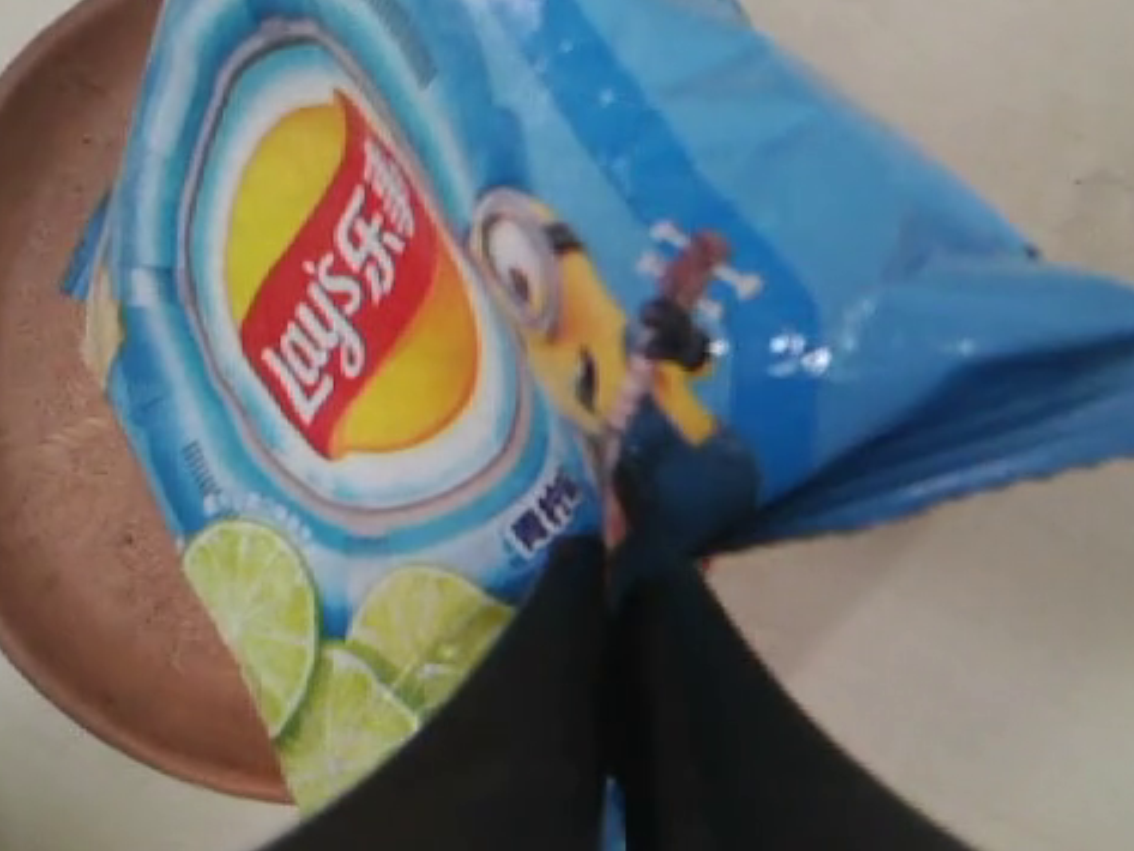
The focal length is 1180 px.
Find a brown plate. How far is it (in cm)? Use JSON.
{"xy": [37, 502], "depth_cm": 22.1}
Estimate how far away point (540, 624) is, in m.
0.099
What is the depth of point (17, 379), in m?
0.222
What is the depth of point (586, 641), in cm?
9.7
